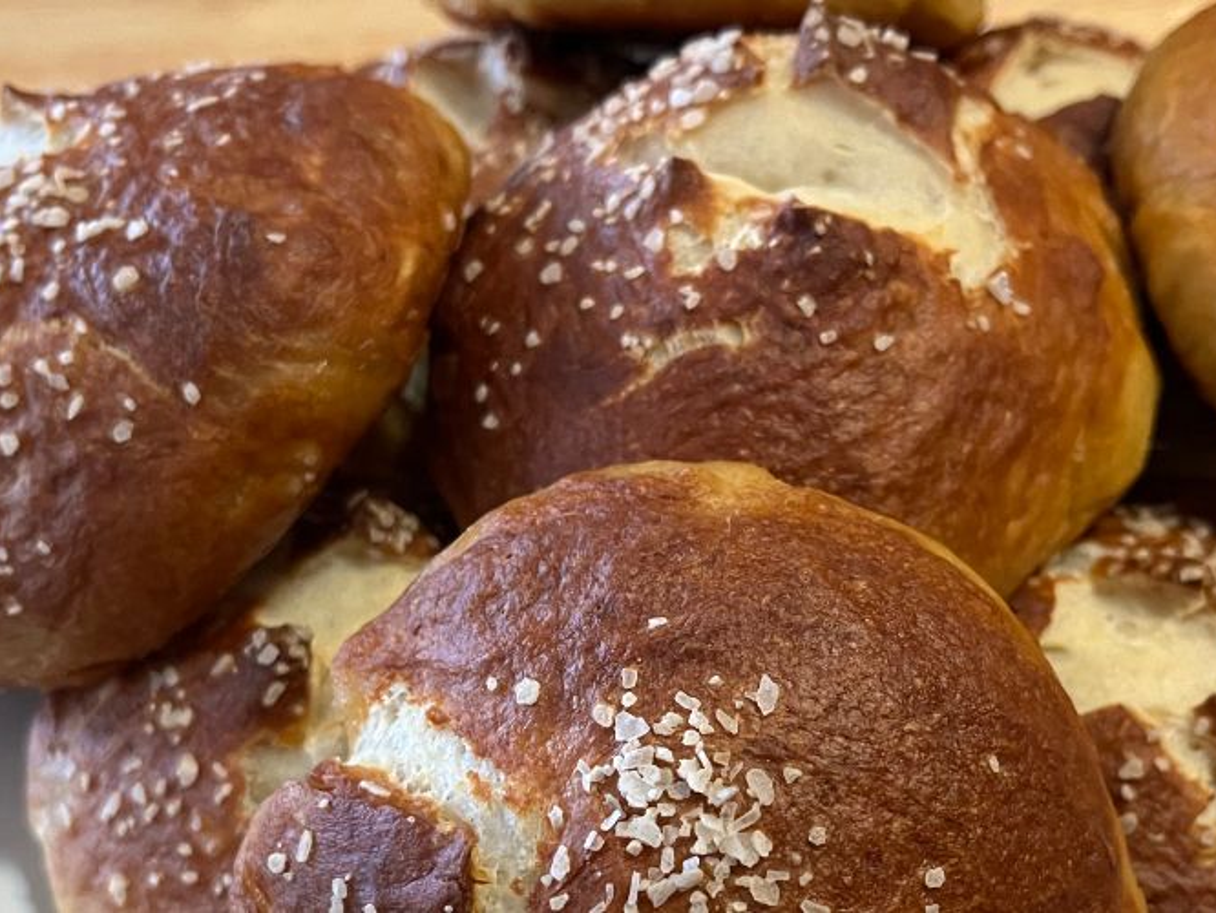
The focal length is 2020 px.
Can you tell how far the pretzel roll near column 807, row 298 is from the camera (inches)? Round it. 10
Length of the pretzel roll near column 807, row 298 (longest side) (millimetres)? 93
